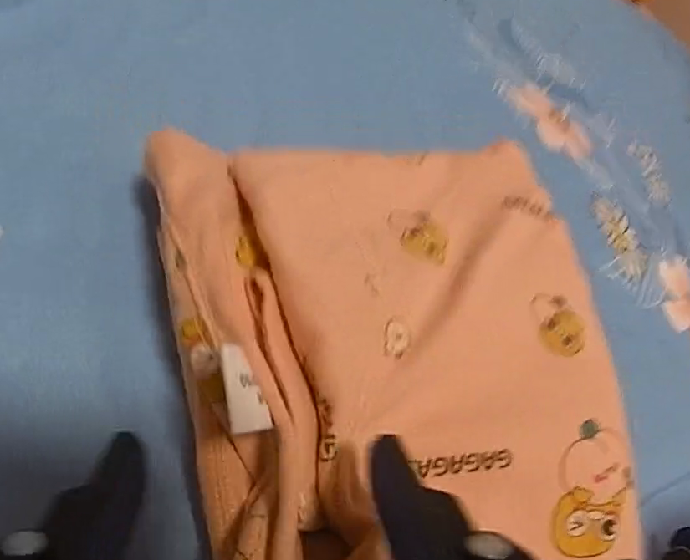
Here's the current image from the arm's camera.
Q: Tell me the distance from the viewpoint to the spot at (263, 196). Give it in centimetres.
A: 16.1
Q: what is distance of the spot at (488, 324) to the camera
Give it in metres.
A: 0.177
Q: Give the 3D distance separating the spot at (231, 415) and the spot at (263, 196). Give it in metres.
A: 0.072
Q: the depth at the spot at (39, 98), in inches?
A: 7.5
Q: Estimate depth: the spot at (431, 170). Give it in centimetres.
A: 21.5
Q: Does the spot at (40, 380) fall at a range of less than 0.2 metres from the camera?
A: Yes
